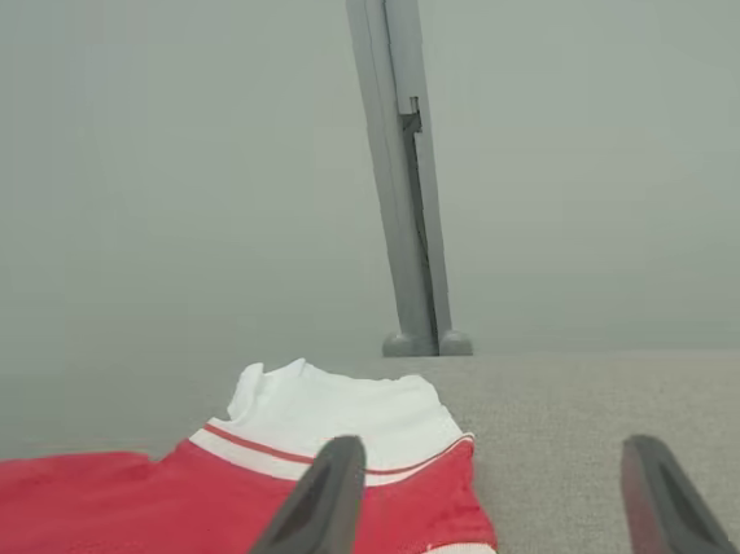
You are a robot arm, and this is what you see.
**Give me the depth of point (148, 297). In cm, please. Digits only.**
86.2

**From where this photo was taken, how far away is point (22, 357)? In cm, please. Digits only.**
94.3

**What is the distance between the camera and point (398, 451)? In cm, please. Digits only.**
31.7

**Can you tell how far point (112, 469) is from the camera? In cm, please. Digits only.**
33.8

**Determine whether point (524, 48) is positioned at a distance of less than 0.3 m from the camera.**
Nope

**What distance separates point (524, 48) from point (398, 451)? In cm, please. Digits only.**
47.6

